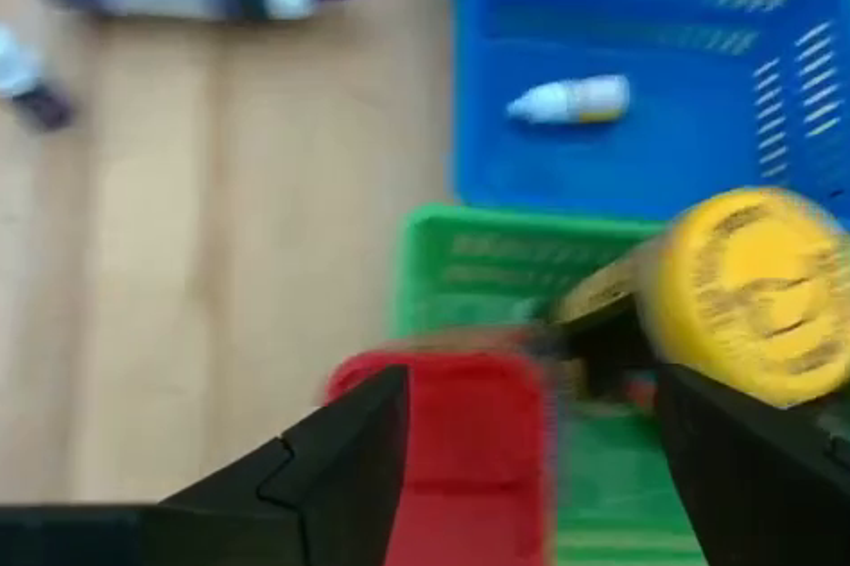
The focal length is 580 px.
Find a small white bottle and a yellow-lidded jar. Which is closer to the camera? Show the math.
Small white bottle: pixel (565, 99), depth ≈ 23.9 cm
Yellow-lidded jar: pixel (764, 298), depth ≈ 12.3 cm
Comparison: 12.3 < 23.9
Closer: yellow-lidded jar
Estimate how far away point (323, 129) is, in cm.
23.6
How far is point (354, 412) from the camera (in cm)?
8.2
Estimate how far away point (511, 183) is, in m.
0.240
